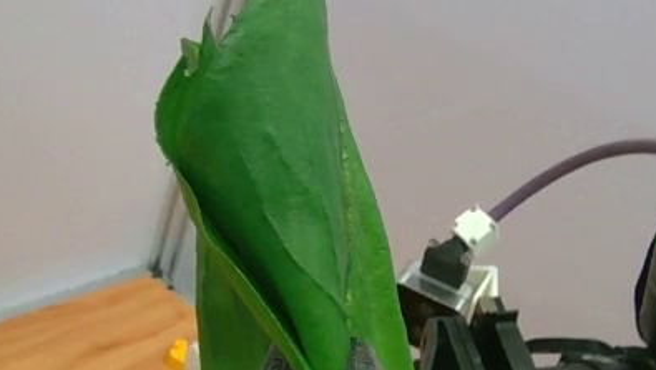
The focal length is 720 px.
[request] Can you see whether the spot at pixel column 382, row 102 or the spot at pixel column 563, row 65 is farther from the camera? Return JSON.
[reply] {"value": "spot at pixel column 382, row 102"}
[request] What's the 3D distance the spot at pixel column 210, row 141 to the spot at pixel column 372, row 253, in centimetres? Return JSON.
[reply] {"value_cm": 5.0}
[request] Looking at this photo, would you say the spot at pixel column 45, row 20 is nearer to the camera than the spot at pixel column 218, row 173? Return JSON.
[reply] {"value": false}
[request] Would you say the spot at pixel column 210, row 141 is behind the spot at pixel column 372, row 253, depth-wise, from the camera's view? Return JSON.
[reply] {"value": false}
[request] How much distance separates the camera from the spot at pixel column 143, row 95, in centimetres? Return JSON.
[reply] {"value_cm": 83.0}
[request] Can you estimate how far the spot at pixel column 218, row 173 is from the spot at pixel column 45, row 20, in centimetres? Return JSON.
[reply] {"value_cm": 64.4}
